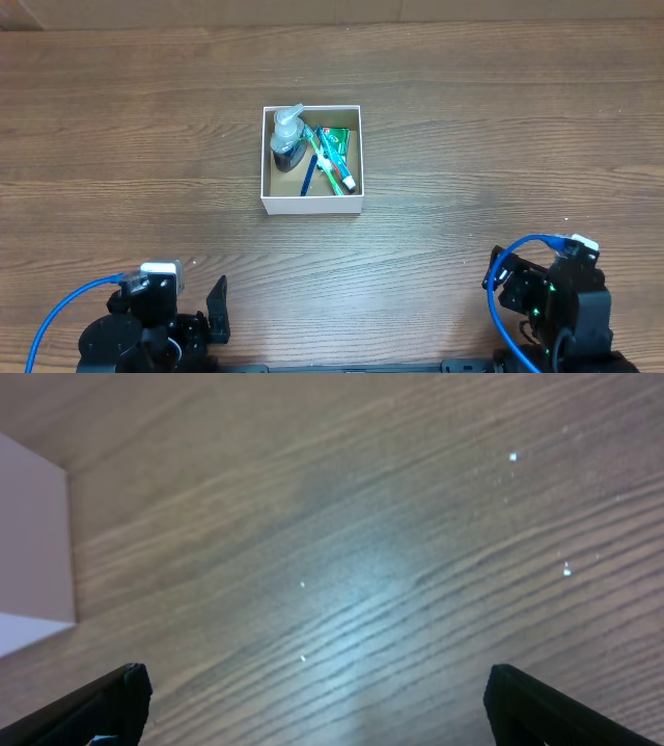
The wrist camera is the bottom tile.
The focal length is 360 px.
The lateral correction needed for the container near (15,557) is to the left.
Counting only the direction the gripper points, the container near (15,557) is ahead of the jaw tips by 19.2 centimeters.
